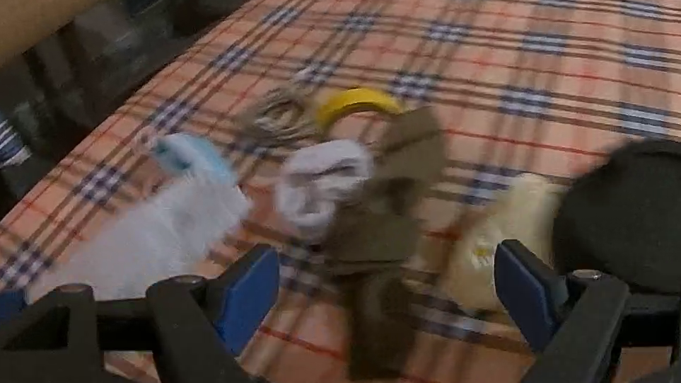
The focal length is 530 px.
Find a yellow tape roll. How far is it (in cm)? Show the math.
Position in the image: (354, 100)
Edges: (315, 117), (392, 97)
Size in the image = √((392 - 315)² + (117 - 97)²) = 80 px
Actual size ≈ 5.5 cm
Distance from the camera = focal length × actual size / size in the image = 530 × 5.5 / 80 = 36.4 cm
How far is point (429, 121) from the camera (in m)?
0.34
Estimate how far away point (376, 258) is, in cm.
27.8
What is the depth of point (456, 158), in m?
0.38
